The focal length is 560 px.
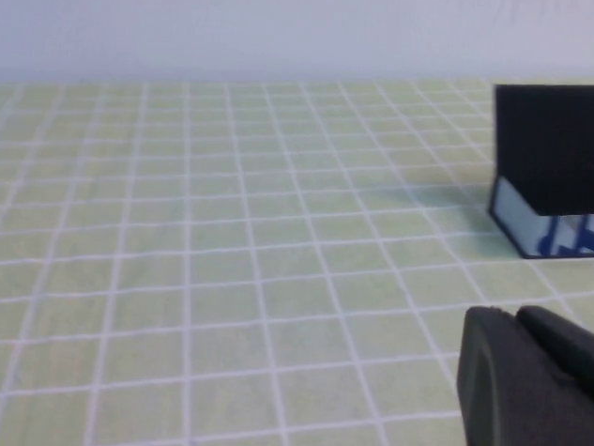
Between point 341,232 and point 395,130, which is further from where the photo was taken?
point 395,130

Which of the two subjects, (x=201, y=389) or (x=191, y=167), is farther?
(x=191, y=167)

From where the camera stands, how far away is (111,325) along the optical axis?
0.333 metres

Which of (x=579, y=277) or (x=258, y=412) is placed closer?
(x=258, y=412)

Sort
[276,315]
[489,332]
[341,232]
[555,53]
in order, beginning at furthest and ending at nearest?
1. [555,53]
2. [341,232]
3. [276,315]
4. [489,332]

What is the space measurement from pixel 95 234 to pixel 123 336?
0.116 meters

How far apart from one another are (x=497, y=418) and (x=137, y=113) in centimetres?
61.2

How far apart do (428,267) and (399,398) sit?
0.121 m

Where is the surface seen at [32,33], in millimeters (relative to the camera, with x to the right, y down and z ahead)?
(-311, -223, 673)

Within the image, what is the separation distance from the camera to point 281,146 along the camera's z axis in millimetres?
559

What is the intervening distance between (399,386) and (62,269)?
23.1cm

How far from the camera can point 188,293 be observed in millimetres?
359

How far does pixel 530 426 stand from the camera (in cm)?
6.6

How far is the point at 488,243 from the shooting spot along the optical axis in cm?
41.3

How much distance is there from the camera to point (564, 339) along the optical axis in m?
0.094

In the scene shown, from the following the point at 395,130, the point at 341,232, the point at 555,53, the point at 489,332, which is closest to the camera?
the point at 489,332

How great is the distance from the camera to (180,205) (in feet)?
1.493

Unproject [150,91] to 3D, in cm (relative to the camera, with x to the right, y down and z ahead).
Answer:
(-17.8, -16.0, 69.5)

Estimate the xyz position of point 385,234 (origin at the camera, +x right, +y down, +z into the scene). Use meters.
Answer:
(0.066, 0.008, 0.422)

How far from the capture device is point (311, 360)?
0.312 m

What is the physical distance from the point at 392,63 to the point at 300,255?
0.432 meters

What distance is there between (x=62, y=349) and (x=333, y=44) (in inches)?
20.85

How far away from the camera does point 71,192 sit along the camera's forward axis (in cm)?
46.8
